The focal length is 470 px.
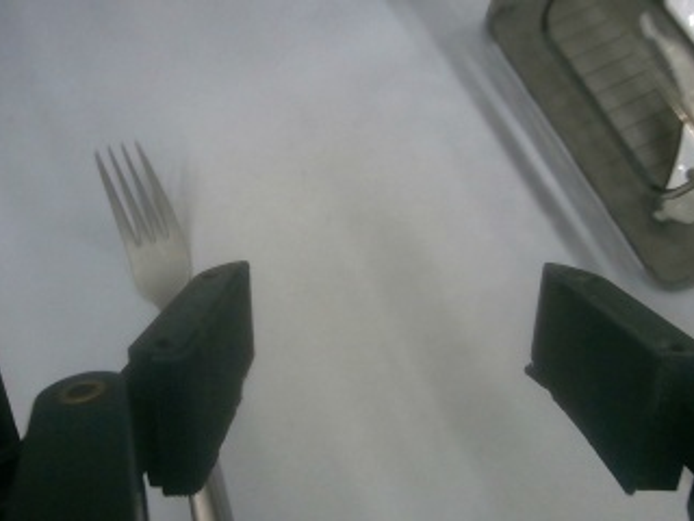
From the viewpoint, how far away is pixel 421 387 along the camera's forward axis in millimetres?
182

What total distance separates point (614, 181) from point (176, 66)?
7.74 inches

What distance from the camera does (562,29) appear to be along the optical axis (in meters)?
0.17

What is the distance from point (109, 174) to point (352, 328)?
0.12 meters

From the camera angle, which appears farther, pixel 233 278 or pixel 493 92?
pixel 493 92

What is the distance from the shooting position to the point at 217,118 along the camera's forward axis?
0.21 metres

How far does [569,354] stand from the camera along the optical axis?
0.284ft

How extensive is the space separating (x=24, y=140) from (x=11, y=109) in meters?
0.02

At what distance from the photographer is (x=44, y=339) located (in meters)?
0.19

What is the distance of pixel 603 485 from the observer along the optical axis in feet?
0.57

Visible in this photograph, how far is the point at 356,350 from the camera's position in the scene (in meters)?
0.19

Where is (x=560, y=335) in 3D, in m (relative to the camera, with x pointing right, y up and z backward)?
(0.041, -0.014, -0.089)

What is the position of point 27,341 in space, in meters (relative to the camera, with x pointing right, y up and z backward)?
(-0.128, -0.033, -0.188)

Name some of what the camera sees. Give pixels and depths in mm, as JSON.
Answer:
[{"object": "fork", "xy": [144, 222], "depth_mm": 200}]

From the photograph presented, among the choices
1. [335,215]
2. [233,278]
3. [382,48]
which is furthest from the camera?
[382,48]

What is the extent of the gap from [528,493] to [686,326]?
93 millimetres

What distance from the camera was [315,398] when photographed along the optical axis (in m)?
0.18

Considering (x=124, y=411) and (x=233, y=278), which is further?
(x=233, y=278)
